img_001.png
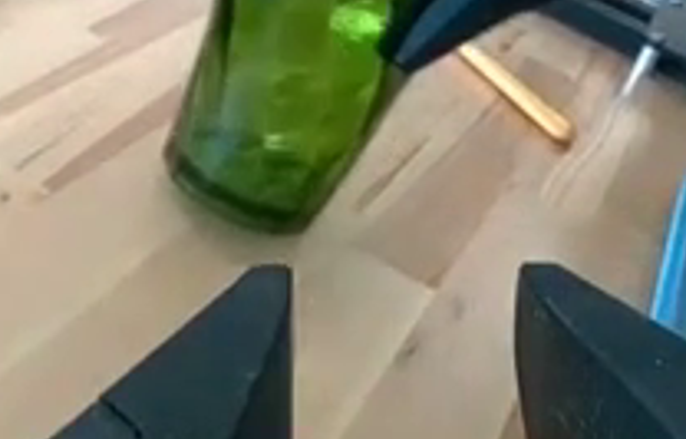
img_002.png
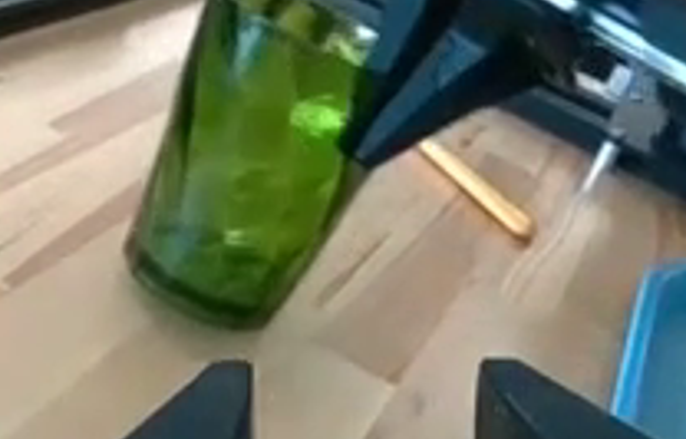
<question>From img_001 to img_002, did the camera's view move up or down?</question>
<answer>Up.</answer>
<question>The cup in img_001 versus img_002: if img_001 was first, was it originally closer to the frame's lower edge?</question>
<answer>No.</answer>
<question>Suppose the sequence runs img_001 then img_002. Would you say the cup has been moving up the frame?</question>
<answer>No.</answer>
